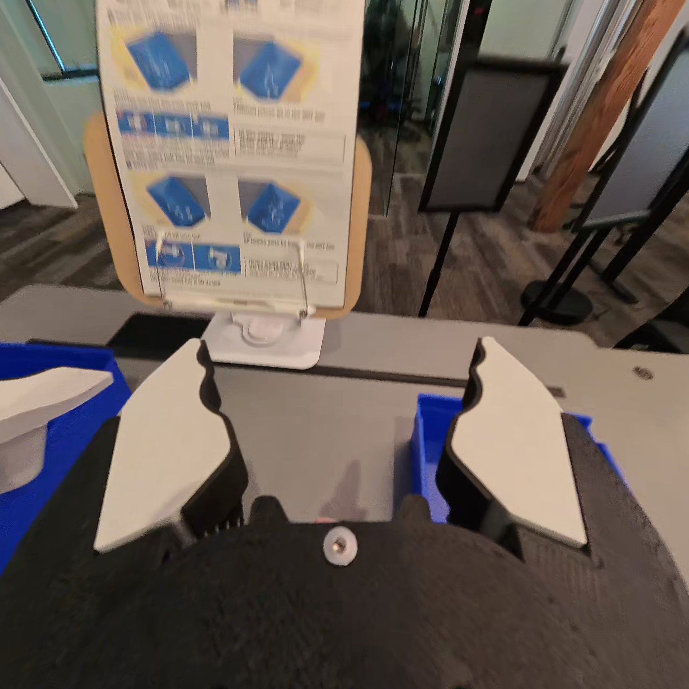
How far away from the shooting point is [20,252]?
6.669ft

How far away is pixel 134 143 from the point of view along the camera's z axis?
33.6 centimetres

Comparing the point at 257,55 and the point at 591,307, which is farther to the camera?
the point at 591,307

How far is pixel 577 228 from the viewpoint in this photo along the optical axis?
622mm

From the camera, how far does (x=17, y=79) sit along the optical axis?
213.1 centimetres

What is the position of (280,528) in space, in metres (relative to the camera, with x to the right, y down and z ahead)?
(-0.012, 0.034, 0.053)

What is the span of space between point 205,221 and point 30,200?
3.551 metres

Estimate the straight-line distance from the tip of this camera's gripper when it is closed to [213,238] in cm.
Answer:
31.9

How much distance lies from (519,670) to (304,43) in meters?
0.460

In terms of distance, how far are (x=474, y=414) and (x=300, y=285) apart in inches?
13.74

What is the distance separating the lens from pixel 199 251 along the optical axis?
0.387m

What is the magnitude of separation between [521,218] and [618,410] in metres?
2.943

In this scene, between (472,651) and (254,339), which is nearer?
(472,651)

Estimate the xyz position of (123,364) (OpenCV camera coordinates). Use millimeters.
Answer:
(-381, 35, 498)

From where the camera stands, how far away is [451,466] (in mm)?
69

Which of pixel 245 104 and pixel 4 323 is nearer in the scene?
pixel 245 104

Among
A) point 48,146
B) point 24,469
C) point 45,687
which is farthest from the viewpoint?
point 48,146

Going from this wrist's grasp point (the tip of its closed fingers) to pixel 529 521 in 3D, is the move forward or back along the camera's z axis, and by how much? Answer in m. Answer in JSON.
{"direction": "back", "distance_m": 0.088}

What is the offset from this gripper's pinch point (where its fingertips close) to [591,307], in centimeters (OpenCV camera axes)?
(146.7, -21.4, 156.9)

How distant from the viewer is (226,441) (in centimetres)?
7.4

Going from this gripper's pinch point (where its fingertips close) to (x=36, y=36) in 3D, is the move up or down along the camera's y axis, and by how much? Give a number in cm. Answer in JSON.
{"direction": "up", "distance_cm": 272.9}

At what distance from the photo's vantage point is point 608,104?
1.940 meters

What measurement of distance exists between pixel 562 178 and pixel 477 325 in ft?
8.273

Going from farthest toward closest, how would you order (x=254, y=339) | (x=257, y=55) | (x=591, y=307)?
(x=591, y=307), (x=254, y=339), (x=257, y=55)

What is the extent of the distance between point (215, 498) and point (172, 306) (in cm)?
40.3

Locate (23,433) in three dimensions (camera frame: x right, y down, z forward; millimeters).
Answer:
(-144, 40, 130)

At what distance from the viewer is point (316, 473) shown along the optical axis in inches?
15.39
